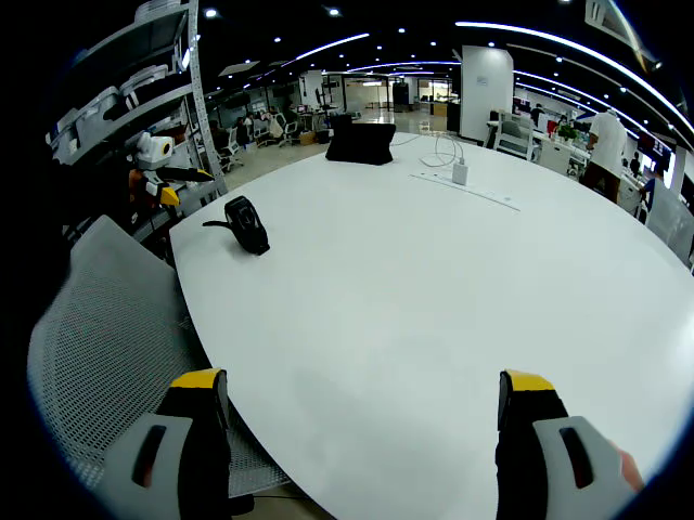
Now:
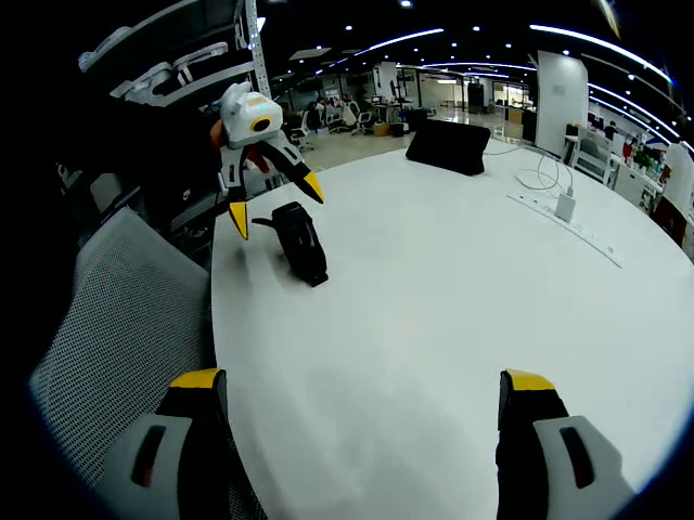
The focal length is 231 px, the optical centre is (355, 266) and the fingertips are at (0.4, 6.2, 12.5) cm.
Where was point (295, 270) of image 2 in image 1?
[244, 246]
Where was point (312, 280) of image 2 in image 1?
[258, 250]
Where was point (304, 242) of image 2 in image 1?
[250, 221]
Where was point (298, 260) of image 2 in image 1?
[246, 238]
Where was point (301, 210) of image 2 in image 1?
[246, 201]
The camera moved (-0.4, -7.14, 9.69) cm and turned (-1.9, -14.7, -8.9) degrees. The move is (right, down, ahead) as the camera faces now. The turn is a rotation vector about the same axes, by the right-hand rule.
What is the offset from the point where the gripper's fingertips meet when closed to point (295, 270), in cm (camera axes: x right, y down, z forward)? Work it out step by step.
Same point in image 1: (244, 246)
Lens distortion: too large to triangulate
Estimated depth ~ 28.6 cm
Right of the camera ~ -7.7 cm
Down from the camera ~ 0.4 cm
From the fingertips = (right, down, depth) - fingertips = (-7.7, 0.4, 28.6) - (0.4, 6.2, 12.5) = (-8.1, -5.8, 16.1) cm
Is that point where the fingertips would close? no
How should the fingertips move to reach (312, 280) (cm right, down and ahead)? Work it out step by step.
Same point in image 1: (258, 250)
Lens distortion: small
Corrected for the turn = (258, 250) rotated by (1.9, 14.7, 8.9) degrees = (326, 234)
Disparity in y = 234 - 280 = -46 px
Pixels from centre = 234 - 266 = -32 px
Depth = (focal length * move down - pixels from centre * move ahead) / disparity = (231 * (-7.14) - (-32) * 9.69) / (-46) = (-1649.34 - (-310.08)) / (-46) = -1339.26 / (-46) = 29.1 cm
Right of the camera = (x - centre x) * depth / focal length = (312 - 355) * 29.1 / 231 = -5.4 cm
Down from the camera = (y - centre y) * depth / focal length = (280 - 266) * 29.1 / 231 = 1.8 cm
From the fingertips = (right, down, depth) - fingertips = (-5.4, 1.8, 29.1) - (0.4, 6.2, 12.5) = (-5.8, -4.4, 16.6) cm
Is that point where the fingertips would close? no
